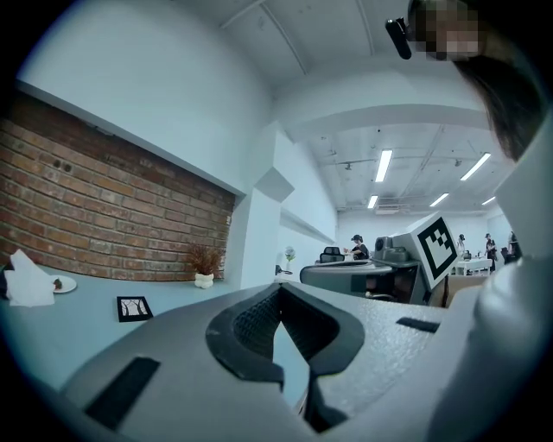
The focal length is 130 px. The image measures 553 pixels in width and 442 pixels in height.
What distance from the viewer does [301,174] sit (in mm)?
2013

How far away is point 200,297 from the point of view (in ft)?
1.696

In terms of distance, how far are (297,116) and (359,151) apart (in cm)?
222.9

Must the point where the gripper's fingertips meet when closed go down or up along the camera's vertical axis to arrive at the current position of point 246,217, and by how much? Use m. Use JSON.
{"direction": "up", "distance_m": 0.073}

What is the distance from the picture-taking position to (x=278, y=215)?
1265 millimetres

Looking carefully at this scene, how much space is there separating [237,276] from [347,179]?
3.898 meters

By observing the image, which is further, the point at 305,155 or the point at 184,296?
the point at 305,155

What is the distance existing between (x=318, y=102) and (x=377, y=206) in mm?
5180

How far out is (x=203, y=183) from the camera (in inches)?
31.93

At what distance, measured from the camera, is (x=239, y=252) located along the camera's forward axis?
2.928 ft

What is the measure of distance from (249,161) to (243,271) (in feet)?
2.842

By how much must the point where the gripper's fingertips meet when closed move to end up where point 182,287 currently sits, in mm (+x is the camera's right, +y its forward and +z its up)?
(-515, 455, -314)

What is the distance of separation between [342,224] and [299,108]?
16.396 ft

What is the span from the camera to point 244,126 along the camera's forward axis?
95.0 centimetres

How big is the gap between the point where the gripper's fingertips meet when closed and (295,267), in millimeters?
2099

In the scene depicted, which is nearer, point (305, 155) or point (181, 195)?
point (181, 195)

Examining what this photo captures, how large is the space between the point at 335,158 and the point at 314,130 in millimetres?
1919

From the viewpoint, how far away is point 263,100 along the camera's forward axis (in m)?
1.179

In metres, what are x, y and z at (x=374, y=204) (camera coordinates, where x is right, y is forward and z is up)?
(3.760, 4.356, 0.605)

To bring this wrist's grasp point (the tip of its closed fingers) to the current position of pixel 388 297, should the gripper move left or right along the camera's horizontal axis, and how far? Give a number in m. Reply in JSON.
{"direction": "right", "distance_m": 0.110}

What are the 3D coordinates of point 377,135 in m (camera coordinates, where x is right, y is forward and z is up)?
(2.037, 2.004, 1.716)

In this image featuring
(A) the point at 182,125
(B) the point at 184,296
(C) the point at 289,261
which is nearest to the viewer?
(B) the point at 184,296

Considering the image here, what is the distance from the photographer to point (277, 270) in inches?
53.01

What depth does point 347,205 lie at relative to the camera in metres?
4.977

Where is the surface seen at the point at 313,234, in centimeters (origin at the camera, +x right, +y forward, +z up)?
(83.5, 295.8, -34.0)

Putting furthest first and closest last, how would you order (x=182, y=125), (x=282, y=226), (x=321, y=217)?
1. (x=321, y=217)
2. (x=282, y=226)
3. (x=182, y=125)
